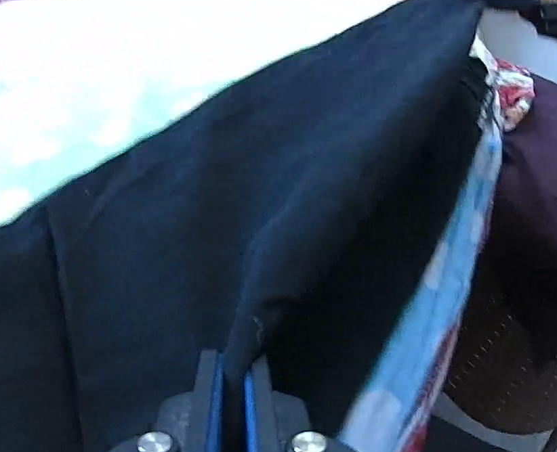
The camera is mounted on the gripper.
Estimate depth: the surface at [165, 333]. -> 0.123 m
What's the depth to the surface at [434, 94]? -> 0.164 m
For this image, determine the depth of the surface at [234, 448]. -> 0.094 m
